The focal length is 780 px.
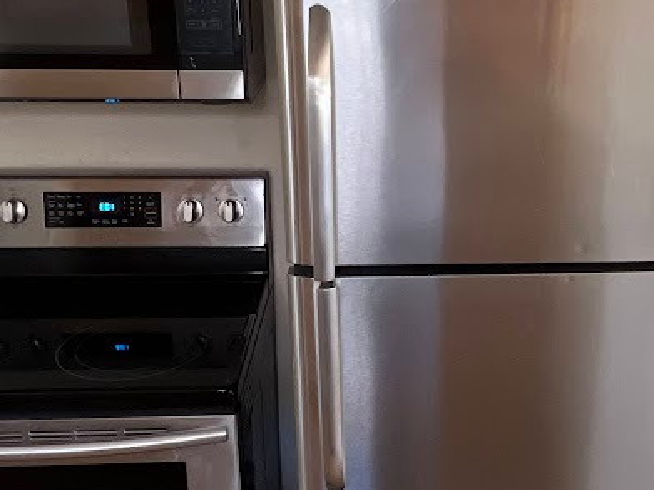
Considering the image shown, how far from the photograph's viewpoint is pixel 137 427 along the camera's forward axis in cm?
145

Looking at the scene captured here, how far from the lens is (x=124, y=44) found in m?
1.57

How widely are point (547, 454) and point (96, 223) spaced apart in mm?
1250

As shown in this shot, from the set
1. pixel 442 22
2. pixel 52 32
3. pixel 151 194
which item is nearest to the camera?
pixel 442 22

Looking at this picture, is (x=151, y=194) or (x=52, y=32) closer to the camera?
(x=52, y=32)

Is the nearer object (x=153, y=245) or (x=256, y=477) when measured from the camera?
(x=256, y=477)

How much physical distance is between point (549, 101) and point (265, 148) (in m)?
1.00

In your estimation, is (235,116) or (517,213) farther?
(235,116)

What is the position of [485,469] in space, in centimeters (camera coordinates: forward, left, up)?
(135, -29, -40)

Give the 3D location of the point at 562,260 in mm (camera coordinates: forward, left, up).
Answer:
(1236, -391, -25)

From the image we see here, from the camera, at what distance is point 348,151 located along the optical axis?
121 cm

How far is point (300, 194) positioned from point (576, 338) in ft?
1.70

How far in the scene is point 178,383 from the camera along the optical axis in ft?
4.81

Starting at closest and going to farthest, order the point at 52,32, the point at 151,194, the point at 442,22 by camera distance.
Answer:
the point at 442,22, the point at 52,32, the point at 151,194

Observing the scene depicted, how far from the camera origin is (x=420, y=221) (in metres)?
1.23

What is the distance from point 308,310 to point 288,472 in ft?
3.89

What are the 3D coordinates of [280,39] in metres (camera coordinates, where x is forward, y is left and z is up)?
(1.19, 0.06, 0.31)

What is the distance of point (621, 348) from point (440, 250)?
1.18ft

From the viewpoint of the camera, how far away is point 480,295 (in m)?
1.25

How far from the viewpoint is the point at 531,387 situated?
4.25 ft

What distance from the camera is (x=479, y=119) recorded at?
1183mm

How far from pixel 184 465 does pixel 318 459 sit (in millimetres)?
274

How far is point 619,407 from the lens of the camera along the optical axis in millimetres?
1301
